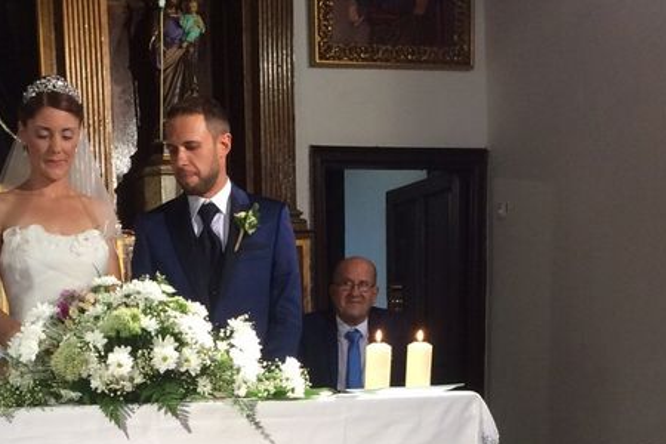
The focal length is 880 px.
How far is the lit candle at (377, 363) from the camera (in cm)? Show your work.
Opposite edges: (379, 329), (376, 390)
Real span ≈ 18.1 cm
Span in the image = sqrt((379 - 376)^2 + (390 - 329)^2) = 61 px
Depth = focal length * real span / span in the image = 880 * 18.1 / 61 = 261.1 cm
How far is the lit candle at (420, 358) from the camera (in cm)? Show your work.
Opposite edges: (420, 329), (417, 388)
Real span ≈ 17.6 cm
Span in the image = sqrt((420 - 417)^2 + (388 - 329)^2) = 59 px
Depth = focal length * real span / span in the image = 880 * 17.6 / 59 = 262.5 cm
